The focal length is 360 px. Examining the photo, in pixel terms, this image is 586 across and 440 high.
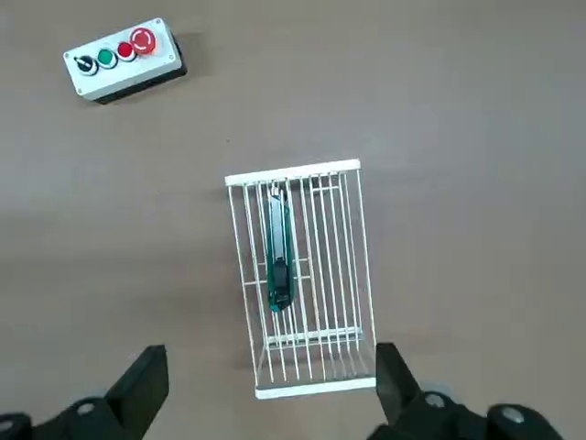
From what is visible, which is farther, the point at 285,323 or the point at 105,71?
the point at 285,323

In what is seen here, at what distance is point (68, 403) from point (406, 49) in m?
0.909

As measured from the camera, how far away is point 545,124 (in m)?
0.627

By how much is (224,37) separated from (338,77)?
0.693 feet

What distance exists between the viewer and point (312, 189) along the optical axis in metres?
0.628

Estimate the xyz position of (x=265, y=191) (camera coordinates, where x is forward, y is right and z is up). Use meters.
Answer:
(0.637, -0.052, 0.055)

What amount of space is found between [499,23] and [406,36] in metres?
0.162

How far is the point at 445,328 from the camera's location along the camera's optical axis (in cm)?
66.0

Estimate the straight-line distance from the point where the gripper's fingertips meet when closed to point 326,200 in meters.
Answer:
0.497

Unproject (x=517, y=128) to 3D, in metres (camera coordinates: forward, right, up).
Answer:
(0.628, 0.399, 0.166)

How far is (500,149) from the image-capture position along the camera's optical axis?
24.85 inches

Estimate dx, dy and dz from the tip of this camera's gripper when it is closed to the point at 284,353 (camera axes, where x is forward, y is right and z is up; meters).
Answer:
(0.511, -0.010, -0.193)

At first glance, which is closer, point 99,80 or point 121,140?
point 99,80

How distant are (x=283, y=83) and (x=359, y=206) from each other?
0.840 ft

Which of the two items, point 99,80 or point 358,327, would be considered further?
point 358,327

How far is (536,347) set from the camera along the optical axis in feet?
2.173

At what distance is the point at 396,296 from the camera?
0.656m

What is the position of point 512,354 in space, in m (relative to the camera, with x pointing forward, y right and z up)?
(0.664, 0.412, -0.250)

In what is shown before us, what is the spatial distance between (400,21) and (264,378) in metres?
0.692

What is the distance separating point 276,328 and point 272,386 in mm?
160

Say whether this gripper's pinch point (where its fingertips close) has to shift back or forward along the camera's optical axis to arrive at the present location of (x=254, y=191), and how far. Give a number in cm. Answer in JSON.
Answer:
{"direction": "forward", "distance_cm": 47.9}

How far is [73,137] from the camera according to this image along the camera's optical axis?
634 millimetres

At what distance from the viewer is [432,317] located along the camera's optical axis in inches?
25.94

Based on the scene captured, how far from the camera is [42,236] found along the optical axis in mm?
650

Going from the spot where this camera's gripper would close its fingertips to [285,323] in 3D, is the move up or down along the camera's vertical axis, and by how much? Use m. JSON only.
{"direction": "down", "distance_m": 0.133}
